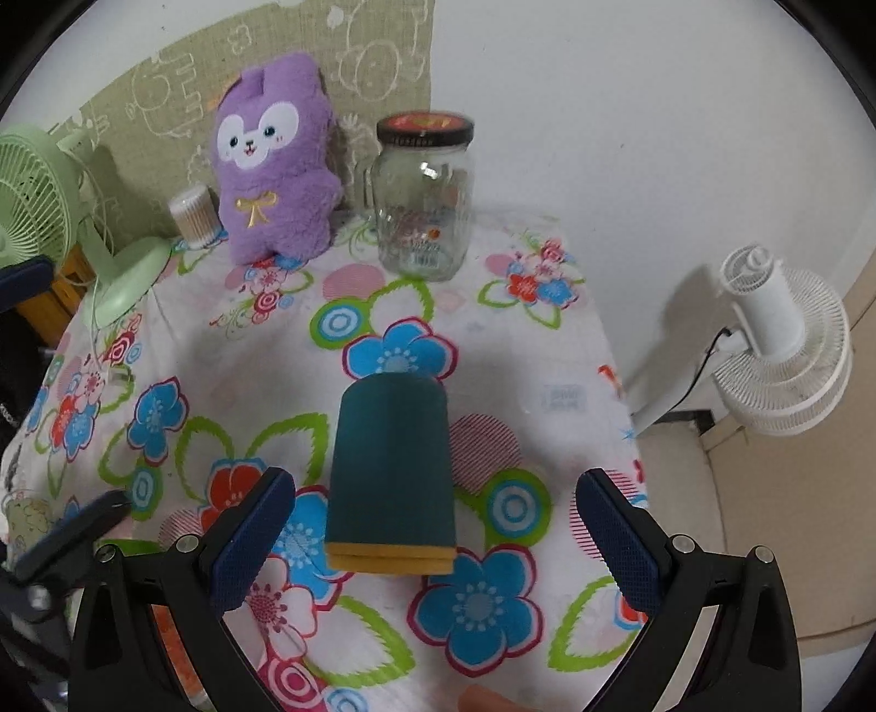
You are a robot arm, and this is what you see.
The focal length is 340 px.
1. Which would the camera see as farther away: the dark teal cup at <391, 476> or the swab pot at <193, 213>?
(A) the swab pot
(B) the dark teal cup
A
2. In three-dimensional space, how far apart are the purple plush at <274, 159> and the swab pot at <193, 213>?
(A) 23.8cm
(B) 33.9cm
(C) 11.7cm
(D) 16.7cm
D
3. distance camera the flowered tablecloth at <235, 350>
(A) 25.2cm
(B) 14.8cm
A
4. Judging by the image, how wide do you think the dark teal cup at <391, 476> is?
(A) 9.7cm
(B) 4.0cm
(C) 6.3cm
(D) 15.0cm
C
5. How far is the flowered tablecloth at <235, 350> from the dark teal cup at <391, 476>?
(A) 2.9cm
(B) 19.4cm
(C) 5.5cm
(D) 10.3cm
B
